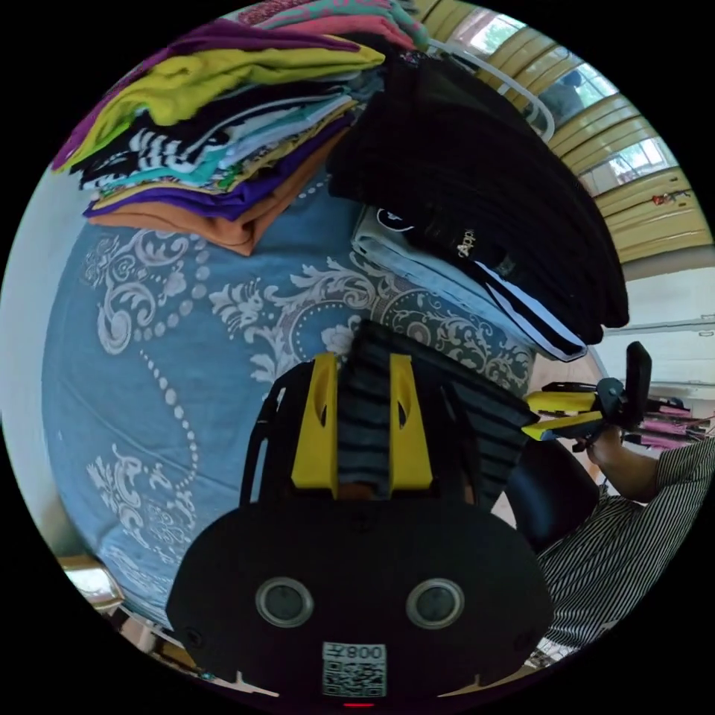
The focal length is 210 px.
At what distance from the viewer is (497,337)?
0.339 metres

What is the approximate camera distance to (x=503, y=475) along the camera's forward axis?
30.6 centimetres

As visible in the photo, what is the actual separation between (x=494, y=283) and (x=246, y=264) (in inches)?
13.56

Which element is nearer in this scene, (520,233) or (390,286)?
(520,233)

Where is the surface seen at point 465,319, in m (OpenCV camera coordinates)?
(0.181, -0.075, 0.324)

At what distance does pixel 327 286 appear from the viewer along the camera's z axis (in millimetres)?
279

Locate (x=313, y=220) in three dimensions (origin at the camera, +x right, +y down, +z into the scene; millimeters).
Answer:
(-67, -208, 262)

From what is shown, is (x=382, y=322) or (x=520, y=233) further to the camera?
(x=382, y=322)

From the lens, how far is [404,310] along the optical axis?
30.3 cm

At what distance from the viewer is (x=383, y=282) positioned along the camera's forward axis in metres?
0.294

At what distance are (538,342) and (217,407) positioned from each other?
1.695ft

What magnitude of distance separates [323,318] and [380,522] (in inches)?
10.22

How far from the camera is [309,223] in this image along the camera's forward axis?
262 millimetres

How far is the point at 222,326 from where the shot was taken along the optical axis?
9.96 inches

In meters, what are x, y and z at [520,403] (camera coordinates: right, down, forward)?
(0.277, 0.069, 0.294)

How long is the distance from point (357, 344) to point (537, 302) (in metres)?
0.258

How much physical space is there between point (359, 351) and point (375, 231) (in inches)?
5.97

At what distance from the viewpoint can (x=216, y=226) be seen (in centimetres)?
19.7

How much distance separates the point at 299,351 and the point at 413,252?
19.7 cm

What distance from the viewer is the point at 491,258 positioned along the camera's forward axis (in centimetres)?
18.3
